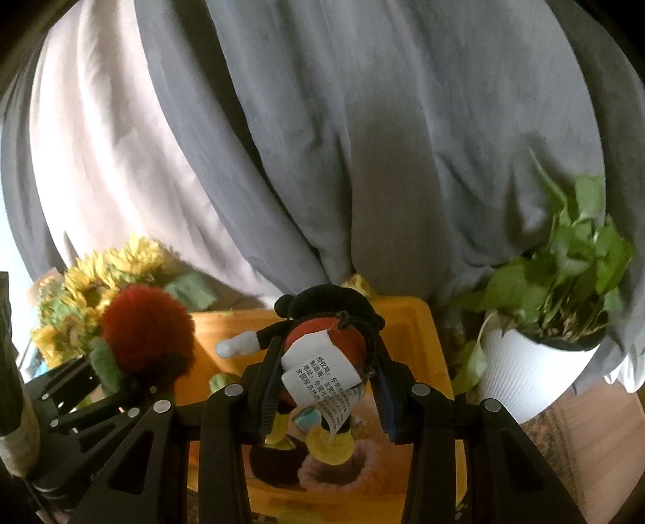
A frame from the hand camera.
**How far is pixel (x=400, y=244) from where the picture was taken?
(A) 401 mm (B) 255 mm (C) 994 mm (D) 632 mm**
B

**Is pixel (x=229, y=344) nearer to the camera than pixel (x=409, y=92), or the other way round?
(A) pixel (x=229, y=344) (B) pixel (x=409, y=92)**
A

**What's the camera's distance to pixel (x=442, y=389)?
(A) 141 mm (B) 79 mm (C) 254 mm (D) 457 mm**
A

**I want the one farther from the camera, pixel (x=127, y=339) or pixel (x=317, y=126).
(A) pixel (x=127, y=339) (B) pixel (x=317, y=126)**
B

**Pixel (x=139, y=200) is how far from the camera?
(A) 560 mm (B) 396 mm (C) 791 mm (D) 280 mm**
D

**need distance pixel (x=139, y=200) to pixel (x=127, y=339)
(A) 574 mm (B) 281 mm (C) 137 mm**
B

